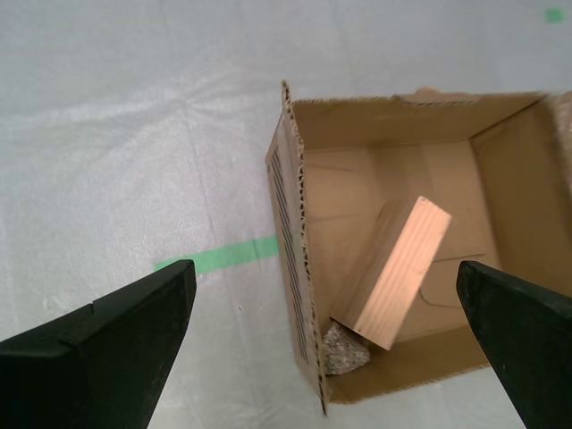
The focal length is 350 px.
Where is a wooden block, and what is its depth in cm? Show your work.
Location: (374, 299)
Endpoints: (358, 333), (425, 198)
Apparent span = sqrt((425 - 358)^2 + (333 - 198)^2) = 151 px
Physical span: about 12.0 cm
Depth = focal length * physical span / apparent span = 350 * 12.0 / 151 = 27.8 cm
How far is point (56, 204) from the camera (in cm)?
30.4
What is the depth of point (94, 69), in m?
0.329
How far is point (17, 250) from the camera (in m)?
0.293
